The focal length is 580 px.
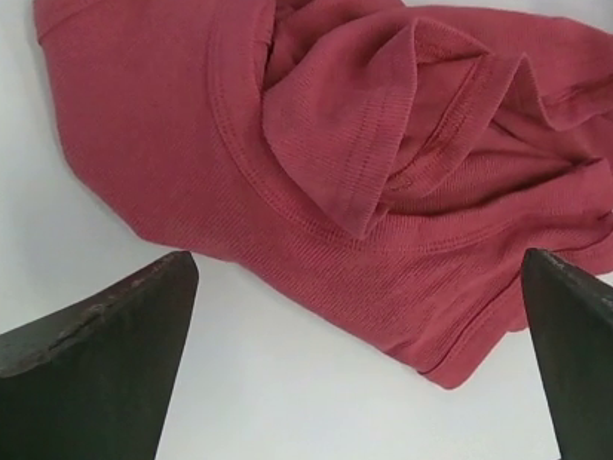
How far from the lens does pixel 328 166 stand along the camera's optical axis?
0.723 ft

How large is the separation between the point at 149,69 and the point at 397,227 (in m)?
0.126

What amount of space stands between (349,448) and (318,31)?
7.74 inches

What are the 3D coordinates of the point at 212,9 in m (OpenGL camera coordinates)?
(-0.039, 0.093, -0.243)

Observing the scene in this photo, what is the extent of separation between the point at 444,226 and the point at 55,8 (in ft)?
0.623

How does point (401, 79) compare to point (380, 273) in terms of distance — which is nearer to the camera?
point (401, 79)

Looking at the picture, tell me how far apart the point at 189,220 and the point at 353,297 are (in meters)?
0.080

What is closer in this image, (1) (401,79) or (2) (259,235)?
(1) (401,79)

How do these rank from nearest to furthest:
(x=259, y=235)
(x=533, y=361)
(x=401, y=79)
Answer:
(x=401, y=79) < (x=259, y=235) < (x=533, y=361)

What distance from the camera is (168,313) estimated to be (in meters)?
0.134

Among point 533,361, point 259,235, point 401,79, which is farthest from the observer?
point 533,361

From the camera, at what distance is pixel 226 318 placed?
0.271 metres

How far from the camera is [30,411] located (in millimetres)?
82

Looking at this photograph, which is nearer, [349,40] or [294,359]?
[349,40]

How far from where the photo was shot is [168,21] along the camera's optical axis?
0.817ft

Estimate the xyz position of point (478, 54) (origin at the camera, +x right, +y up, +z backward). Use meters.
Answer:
(0.075, 0.077, -0.242)

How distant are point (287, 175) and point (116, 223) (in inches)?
3.12

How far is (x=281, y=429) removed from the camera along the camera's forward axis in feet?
0.911

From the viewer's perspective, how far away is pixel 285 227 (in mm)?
256

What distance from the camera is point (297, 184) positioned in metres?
0.236

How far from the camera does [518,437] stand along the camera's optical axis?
0.306 metres

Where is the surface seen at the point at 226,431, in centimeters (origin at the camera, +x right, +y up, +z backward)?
(-3.6, -9.1, -27.2)

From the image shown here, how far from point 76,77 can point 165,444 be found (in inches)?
6.40
